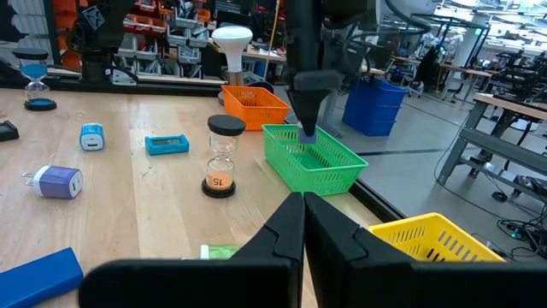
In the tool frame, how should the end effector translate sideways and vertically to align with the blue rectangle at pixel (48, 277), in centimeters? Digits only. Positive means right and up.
[-18.9, -10.9]
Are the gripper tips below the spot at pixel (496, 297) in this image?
no
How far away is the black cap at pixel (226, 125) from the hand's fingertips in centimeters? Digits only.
24.4
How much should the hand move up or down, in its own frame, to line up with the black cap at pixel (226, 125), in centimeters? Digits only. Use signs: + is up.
-2.7
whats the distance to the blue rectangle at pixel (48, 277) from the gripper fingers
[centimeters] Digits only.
23.0
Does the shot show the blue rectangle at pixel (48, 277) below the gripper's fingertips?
yes
